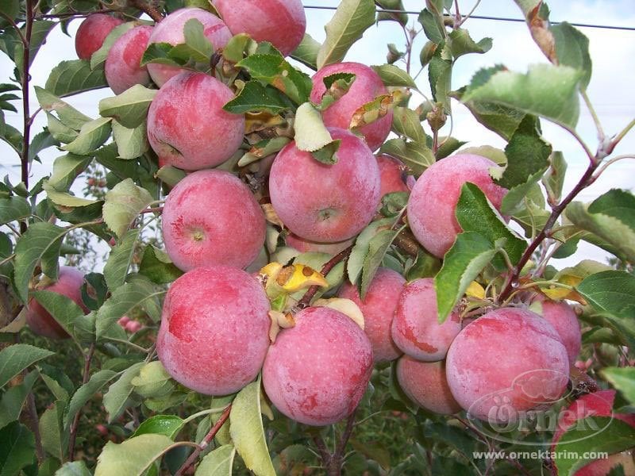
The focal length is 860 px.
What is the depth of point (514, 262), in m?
0.62
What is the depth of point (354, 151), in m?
0.64
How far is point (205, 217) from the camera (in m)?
0.65
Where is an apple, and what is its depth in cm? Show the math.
Location: (213, 329)
Opposite edges: (204, 393), (223, 266)
Apparent size = sqrt((223 - 204)^2 + (393 - 266)^2) = 128 px
Actual size: about 9.2 cm
Depth = focal length * actual size / apparent size = 860 * 9.2 / 128 = 61.8 cm
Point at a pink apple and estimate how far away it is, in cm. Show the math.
Location: (212, 221)
Opposite edges: (163, 211), (264, 233)
Apparent size = sqrt((264 - 163)^2 + (233 - 211)^2) = 103 px
Actual size: about 8.0 cm
Depth = focal length * actual size / apparent size = 860 * 8.0 / 103 = 66.8 cm
